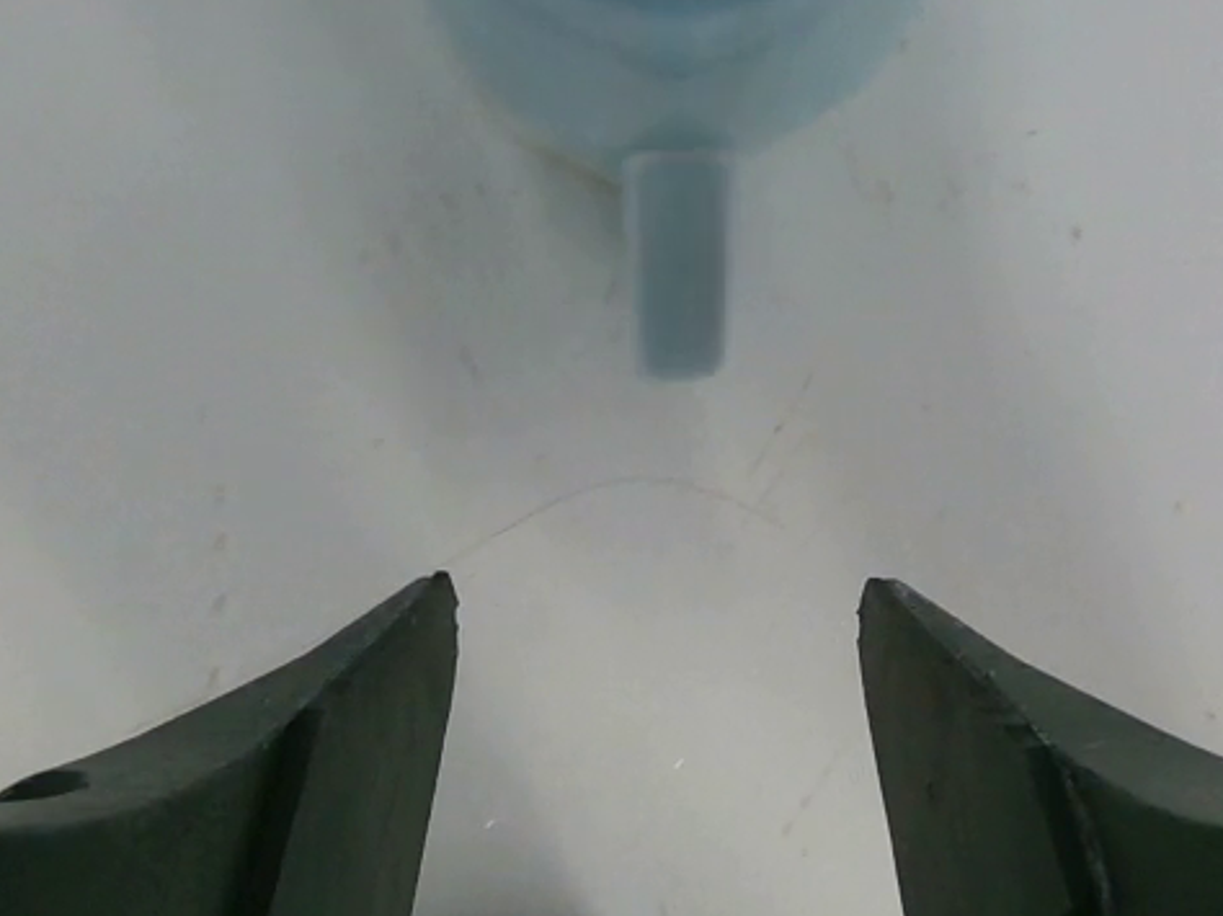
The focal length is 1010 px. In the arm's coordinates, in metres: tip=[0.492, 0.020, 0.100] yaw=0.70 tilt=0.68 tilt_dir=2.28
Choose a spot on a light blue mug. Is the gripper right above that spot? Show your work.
Light blue mug: at (661, 14)
Where the gripper would land: (664, 489)
Error right in the picture ≈ 0.003 m
Error up in the picture ≈ 0.073 m
Picture right, in the arm's axes = (cos(yaw), sin(yaw)) = (cos(0.70), sin(0.70)) = (0.765, 0.644)
Picture up, in the arm's axes = (-sin(yaw), cos(yaw)) = (-0.644, 0.765)
Move = error right × picture right + error up × picture up = 0.003 × (0.765, 0.644) + 0.073 × (-0.644, 0.765) = (-0.045, 0.058) m
New position = tip + move = (0.492, 0.020) + (-0.045, 0.058) = (0.447, 0.078) m
Length of the move = √((-0.045)² + 0.058²) = 0.073 m
Lined up (within 0.02 m)? 0.073 ≥ 0.02, so no
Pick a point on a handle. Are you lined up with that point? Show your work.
Handle: at (679, 194)
Where the gripper would land: (664, 489)
Error right in the picture ≈ 0.004 m
Error up in the picture ≈ 0.058 m
Picture right, in the arm's axes = (cos(yaw), sin(yaw)) = (cos(0.70), sin(0.70)) = (0.765, 0.644)
Picture up, in the arm's axes = (-sin(yaw), cos(yaw)) = (-0.644, 0.765)
Move = error right × picture right + error up × picture up = 0.004 × (0.765, 0.644) + 0.058 × (-0.644, 0.765) = (-0.034, 0.047) m
New position = tip + move = (0.492, 0.020) + (-0.034, 0.047) = (0.458, 0.067) m
Length of the move = √((-0.034)² + 0.047²) = 0.058 m
Lined up (within 0.02 m)? 0.058 ≥ 0.02, so no
